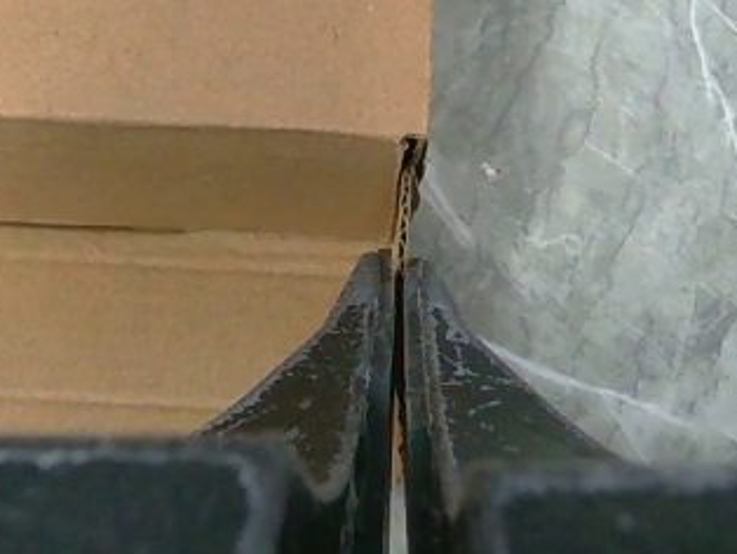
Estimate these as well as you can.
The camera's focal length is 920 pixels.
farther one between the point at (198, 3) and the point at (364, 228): The point at (364, 228).
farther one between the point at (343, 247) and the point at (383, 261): The point at (343, 247).
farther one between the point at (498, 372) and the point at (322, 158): The point at (322, 158).
